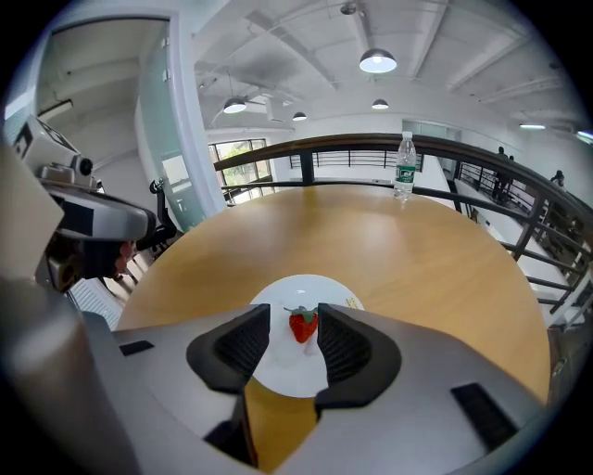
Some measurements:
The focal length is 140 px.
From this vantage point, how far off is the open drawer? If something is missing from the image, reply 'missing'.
missing

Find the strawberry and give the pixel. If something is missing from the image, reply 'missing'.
(302,325)

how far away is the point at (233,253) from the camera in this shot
31 centimetres

